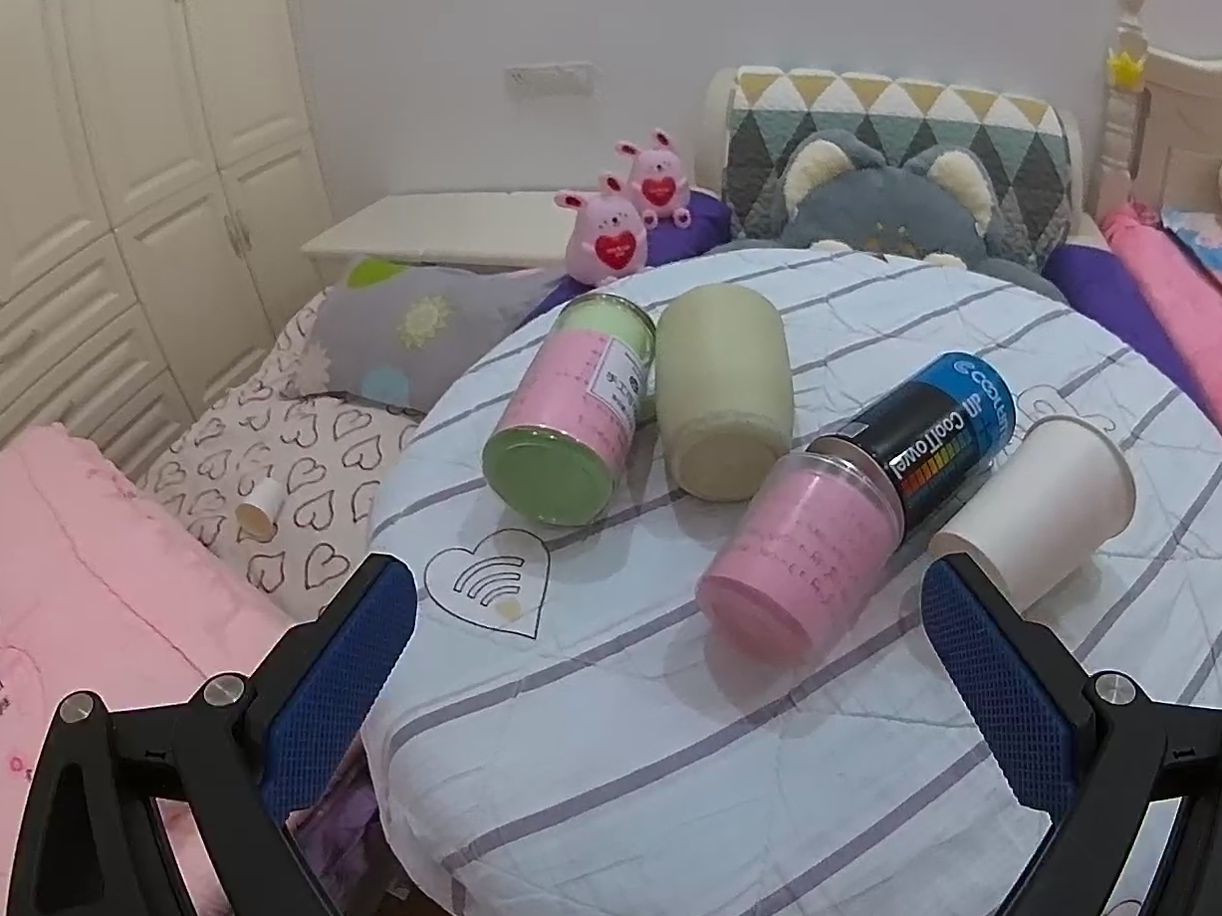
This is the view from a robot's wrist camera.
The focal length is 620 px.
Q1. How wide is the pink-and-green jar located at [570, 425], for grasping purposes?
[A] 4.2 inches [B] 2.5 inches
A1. B

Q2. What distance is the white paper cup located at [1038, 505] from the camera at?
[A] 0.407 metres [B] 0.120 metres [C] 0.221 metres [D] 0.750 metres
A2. C

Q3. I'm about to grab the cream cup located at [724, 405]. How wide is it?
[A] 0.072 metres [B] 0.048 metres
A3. A

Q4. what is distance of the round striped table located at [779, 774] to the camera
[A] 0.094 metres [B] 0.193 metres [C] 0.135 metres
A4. B

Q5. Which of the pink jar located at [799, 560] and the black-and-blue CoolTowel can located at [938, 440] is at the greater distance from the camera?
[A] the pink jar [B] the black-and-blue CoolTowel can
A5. B

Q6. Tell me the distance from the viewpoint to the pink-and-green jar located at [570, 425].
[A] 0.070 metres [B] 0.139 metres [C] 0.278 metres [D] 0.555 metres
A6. C

